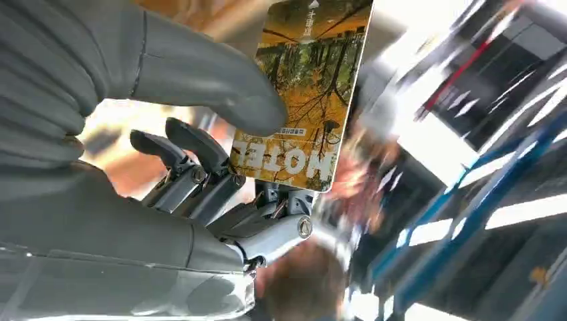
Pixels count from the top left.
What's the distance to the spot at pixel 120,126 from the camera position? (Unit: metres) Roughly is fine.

Looks like 0.53 metres.

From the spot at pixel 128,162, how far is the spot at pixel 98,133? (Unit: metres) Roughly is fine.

I'd say 0.10 metres.

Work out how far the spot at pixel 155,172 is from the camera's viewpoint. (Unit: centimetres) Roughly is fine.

Its depth is about 65 centimetres.

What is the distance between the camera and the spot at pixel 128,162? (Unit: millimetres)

It's 591 millimetres away.

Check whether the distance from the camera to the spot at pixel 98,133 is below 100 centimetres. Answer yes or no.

yes

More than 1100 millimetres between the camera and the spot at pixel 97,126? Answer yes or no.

no

